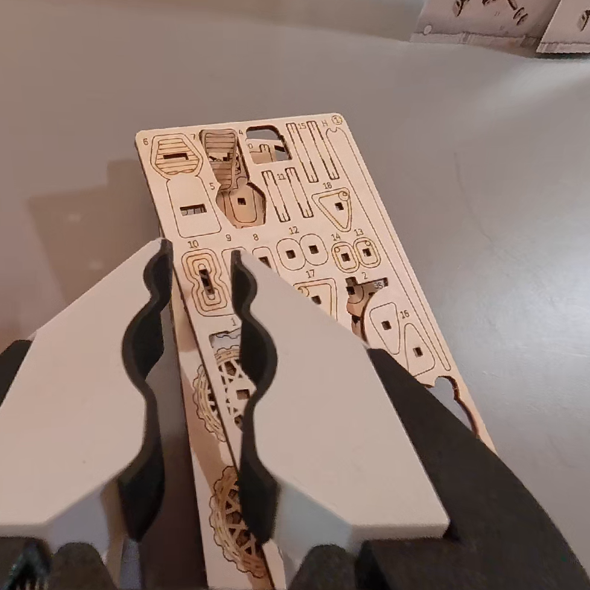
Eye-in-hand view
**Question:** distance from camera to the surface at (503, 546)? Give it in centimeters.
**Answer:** 6.7 centimeters.

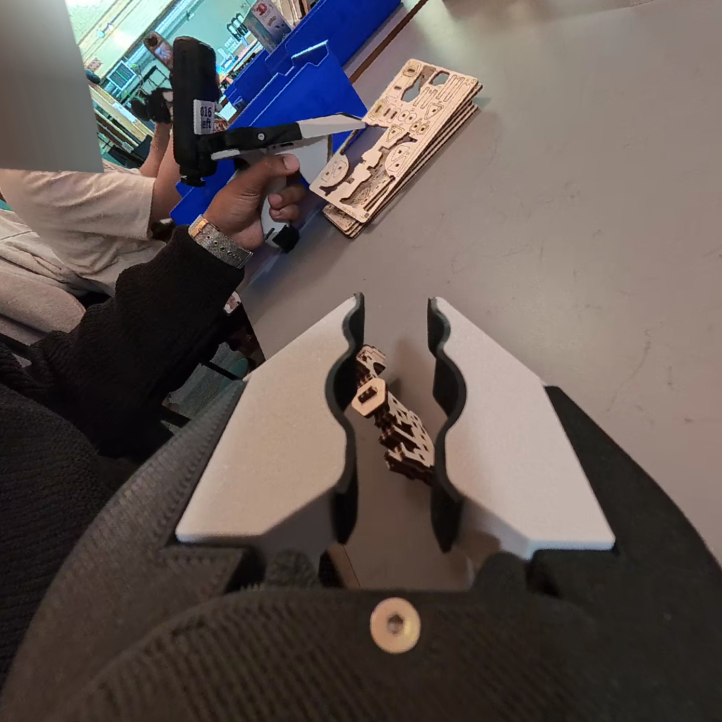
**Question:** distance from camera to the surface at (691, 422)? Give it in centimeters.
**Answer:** 13.2 centimeters.

